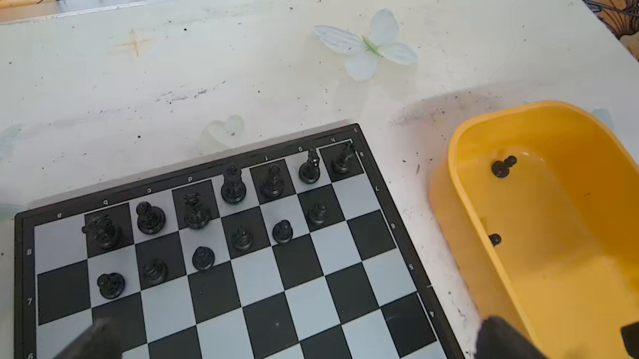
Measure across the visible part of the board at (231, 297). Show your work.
Physical span ≈ 29.6 cm
Endpoints: (16, 297), (436, 297)
Apparent span = 436 - 16 = 420 px
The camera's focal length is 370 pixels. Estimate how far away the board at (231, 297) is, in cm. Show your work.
Distance = focal length × physical span / apparent span = 370 × 29.6 / 420 = 26.1 cm
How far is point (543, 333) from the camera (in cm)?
29.0
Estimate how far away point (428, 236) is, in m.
0.319
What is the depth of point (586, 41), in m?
0.474
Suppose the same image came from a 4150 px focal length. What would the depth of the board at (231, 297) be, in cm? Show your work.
Distance = focal length × physical span / apparent span = 4150 × 29.6 / 420 = 292.5 cm
